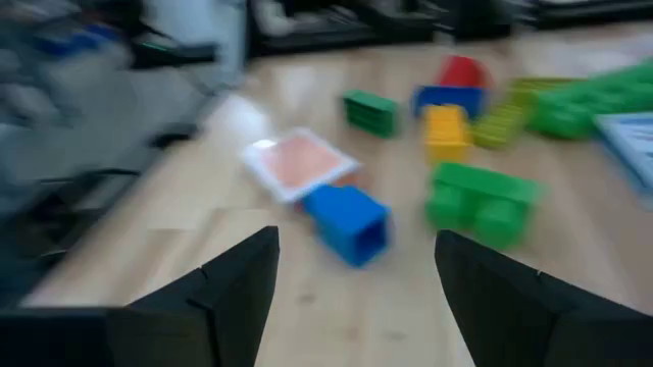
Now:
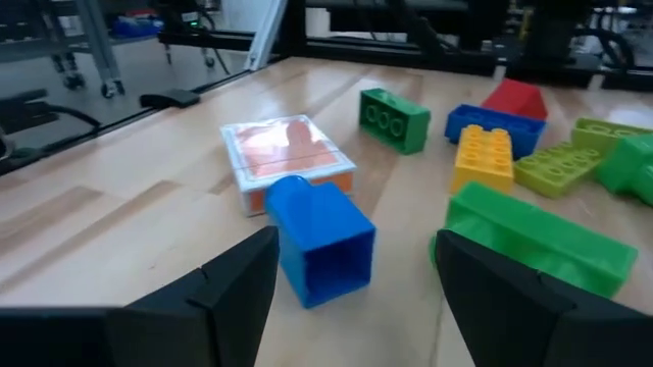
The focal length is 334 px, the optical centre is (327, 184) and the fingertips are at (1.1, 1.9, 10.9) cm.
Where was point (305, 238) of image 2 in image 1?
[344, 226]
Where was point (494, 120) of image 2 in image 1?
[447, 95]
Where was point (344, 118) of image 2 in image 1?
[329, 117]
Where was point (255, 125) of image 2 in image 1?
[268, 146]
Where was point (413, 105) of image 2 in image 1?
[384, 100]
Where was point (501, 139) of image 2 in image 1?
[457, 114]
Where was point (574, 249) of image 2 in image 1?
[511, 193]
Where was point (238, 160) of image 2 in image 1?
[269, 180]
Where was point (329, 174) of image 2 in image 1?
[341, 174]
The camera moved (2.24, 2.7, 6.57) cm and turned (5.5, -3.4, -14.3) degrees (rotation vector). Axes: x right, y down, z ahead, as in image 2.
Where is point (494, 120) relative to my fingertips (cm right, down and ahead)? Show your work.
Same point in image 1: (447, 95)
Lens distortion: small
Corrected for the turn = (447, 95) rotated by (-5.5, 3.4, 14.3) degrees = (482, 161)
Shift in y = 161 − 120 = 41 px
Pixels from centre = 161 − 184 = -23 px
Depth = (focal length × move down − pixels from centre × move ahead) ÷ shift = (334 × 2.7 − (-23) × 6.57) ÷ 41 = (901.8 − (-151.11)) ÷ 41 = 1052.91 ÷ 41 = 25.7 cm
Right of the camera = (x − centre x) × depth ÷ focal length = (494 − 327) × 25.7 ÷ 334 = 12.8 cm
Down from the camera = (y − centre y) × depth ÷ focal length = (120 − 184) × 25.7 ÷ 334 = -4.9 cm
Offset = (right, down, depth) − fingertips = (12.8, -4.9, 25.7) − (1.1, 1.9, 10.9) = (11.7, -6.8, 14.8) cm
Would closing now pinch that exact spot? no
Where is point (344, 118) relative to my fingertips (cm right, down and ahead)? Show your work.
Same point in image 1: (329, 117)
Lens distortion: small
Corrected for the turn = (329, 117) rotated by (-5.5, 3.4, 14.3) degrees = (361, 154)
Shift in y = 154 − 118 = 36 px
Pixels from centre = 154 − 184 = -30 px
Depth = (focal length × move down − pixels from centre × move ahead) ÷ shift = (334 × 2.7 − (-30) × 6.57) ÷ 36 = (901.8 − (-197.1)) ÷ 36 = 1098.9 ÷ 36 = 30.5 cm
Right of the camera = (x − centre x) × depth ÷ focal length = (344 − 327) × 30.5 ÷ 334 = 1.6 cm
Down from the camera = (y − centre y) × depth ÷ focal length = (118 − 184) × 30.5 ÷ 334 = -6.0 cm
Offset = (right, down, depth) − fingertips = (1.6, -6.0, 30.5) − (1.1, 1.9, 10.9) = (0.5, -7.9, 19.6) cm
Would closing now pinch that exact spot? no
